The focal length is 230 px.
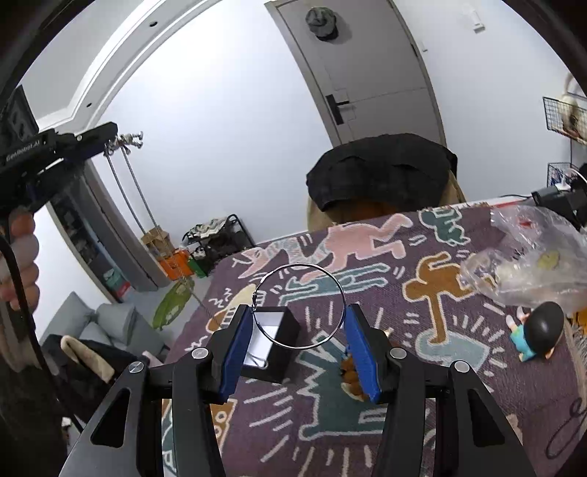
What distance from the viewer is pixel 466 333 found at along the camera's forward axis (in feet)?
0.792

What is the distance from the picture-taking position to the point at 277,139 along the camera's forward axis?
1576mm

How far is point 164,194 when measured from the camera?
79.82 inches

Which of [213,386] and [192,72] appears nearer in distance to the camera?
[213,386]

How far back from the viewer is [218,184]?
1878 millimetres

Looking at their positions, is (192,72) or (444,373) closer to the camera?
(444,373)

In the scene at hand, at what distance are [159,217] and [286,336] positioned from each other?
2499mm

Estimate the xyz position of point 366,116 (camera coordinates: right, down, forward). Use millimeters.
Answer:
(494, -969, 1352)

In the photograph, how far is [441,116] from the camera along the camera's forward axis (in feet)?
3.870

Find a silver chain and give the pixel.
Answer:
(135, 183)

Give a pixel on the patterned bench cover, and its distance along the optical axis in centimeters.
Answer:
[379,318], 33.8 centimeters

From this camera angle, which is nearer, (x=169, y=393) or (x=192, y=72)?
(x=169, y=393)

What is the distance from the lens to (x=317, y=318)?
0.391 meters

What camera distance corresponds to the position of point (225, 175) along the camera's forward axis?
71.59 inches

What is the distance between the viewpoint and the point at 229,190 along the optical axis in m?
1.905

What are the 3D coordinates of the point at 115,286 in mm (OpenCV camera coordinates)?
(-2825, 529, 2639)

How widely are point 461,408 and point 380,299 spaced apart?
0.340 meters

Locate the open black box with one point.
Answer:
[273,343]

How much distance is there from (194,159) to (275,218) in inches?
36.32

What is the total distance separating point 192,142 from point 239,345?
206.4 centimetres

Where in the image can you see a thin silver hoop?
(303, 306)
